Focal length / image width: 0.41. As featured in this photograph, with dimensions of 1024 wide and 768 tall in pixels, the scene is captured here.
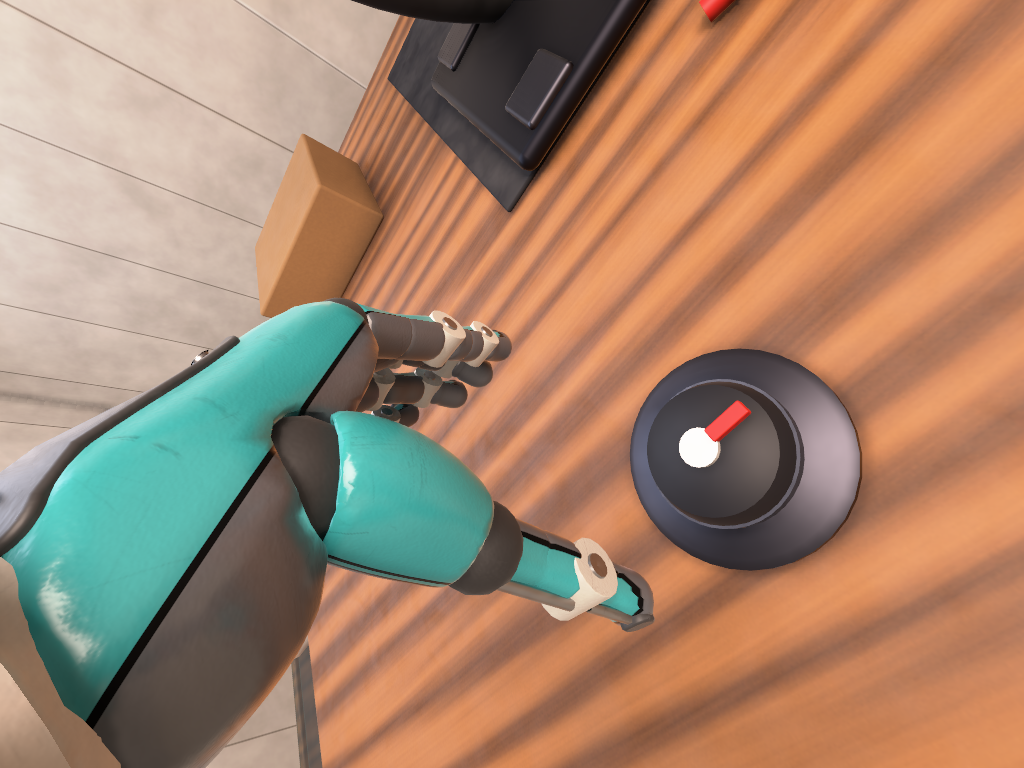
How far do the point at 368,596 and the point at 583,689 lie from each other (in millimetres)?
294

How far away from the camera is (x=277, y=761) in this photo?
4.544 ft

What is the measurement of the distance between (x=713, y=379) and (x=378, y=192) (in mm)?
636

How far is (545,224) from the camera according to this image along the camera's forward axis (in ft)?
1.33

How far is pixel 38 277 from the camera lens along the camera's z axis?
4.865ft

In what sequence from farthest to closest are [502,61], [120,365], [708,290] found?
1. [120,365]
2. [502,61]
3. [708,290]

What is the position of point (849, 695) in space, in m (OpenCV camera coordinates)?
(0.148, 0.136, 0.197)

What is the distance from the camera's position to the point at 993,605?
0.17 metres

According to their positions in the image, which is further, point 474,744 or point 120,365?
point 120,365

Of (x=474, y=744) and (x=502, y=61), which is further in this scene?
(x=502, y=61)

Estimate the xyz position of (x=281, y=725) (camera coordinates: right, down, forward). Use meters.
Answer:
(-0.745, 1.103, 1.454)

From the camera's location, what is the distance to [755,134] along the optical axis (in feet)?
0.92

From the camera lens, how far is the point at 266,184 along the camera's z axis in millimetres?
1564

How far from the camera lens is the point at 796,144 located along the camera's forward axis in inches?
10.26

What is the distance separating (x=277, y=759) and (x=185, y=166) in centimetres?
188.2

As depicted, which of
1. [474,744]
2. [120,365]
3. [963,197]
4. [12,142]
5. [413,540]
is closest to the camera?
[413,540]

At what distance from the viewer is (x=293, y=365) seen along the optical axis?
6.3cm

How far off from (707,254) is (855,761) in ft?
0.86

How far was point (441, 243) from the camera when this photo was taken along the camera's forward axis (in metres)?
0.54

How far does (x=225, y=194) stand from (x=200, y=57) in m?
0.39

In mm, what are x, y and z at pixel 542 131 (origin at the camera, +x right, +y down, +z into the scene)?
(27, -222, 396)

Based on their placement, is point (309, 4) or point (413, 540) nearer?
point (413, 540)

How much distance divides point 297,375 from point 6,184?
1.98m
